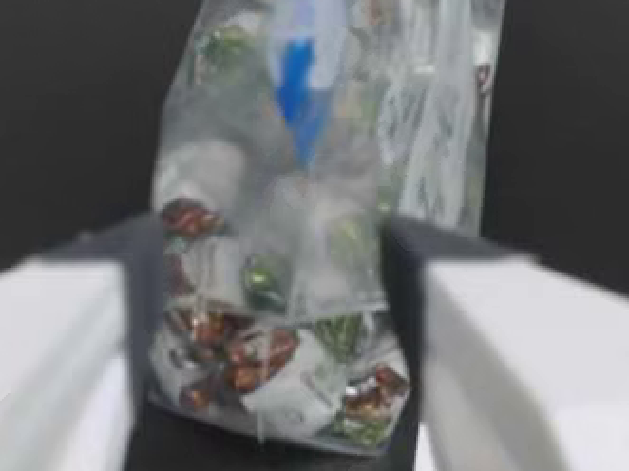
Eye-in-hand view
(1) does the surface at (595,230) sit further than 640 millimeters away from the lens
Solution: No.
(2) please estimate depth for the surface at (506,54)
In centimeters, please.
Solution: 36.4 centimeters.
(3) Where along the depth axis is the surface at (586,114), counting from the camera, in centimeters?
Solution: 35.3 centimeters.
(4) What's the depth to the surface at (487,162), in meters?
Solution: 0.340 meters.
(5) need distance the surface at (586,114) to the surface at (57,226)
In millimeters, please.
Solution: 154 millimeters.
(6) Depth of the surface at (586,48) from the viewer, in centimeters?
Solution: 36.7 centimeters.
